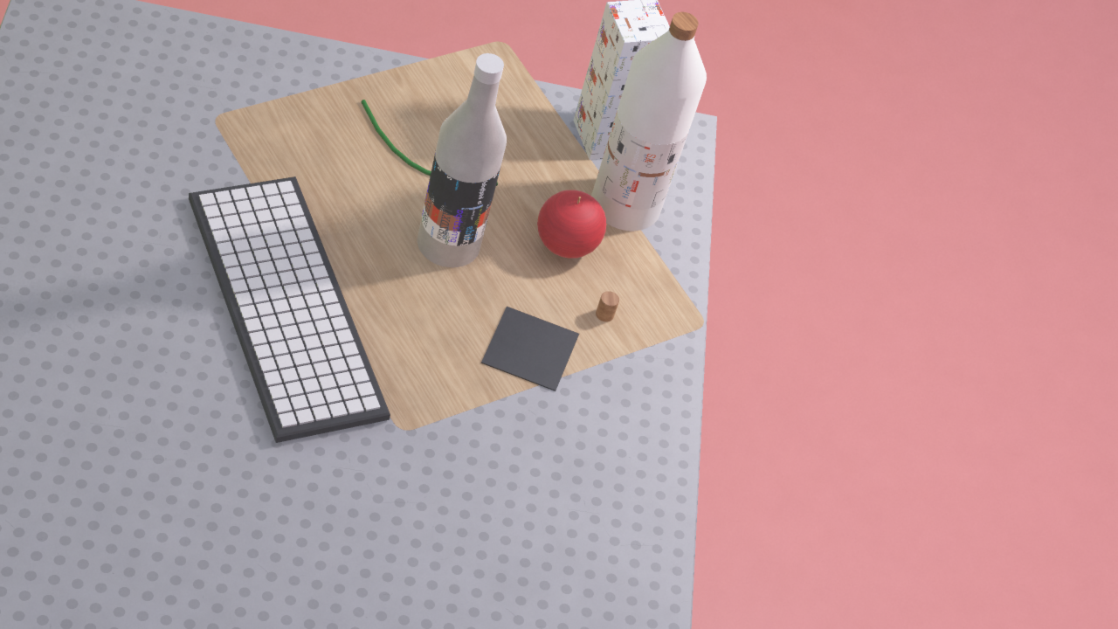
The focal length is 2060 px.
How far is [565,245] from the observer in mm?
2424

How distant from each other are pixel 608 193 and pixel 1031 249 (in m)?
1.50

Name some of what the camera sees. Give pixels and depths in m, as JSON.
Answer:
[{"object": "keyboard", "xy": [287, 309], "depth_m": 2.320}, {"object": "bottle", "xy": [465, 172], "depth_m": 2.300}]

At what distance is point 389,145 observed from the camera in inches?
99.35

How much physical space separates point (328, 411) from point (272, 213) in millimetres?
290

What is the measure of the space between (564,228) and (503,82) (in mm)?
305

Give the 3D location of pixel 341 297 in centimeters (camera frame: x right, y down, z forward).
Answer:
(-24.8, -1.9, 235.0)

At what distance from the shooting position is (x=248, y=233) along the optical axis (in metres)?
2.38

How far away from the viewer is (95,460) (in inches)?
85.38

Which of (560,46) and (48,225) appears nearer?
(48,225)

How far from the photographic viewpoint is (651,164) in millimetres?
2426

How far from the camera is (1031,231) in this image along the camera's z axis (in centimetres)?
378.7

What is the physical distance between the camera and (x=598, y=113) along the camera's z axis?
8.297ft

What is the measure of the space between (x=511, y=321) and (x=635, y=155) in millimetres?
245

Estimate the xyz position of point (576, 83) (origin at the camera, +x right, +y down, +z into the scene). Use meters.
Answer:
(0.033, -0.427, 3.802)

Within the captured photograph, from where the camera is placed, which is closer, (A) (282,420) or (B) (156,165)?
(A) (282,420)

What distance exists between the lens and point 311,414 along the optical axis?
7.340 feet

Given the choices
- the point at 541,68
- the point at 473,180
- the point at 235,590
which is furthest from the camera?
the point at 541,68
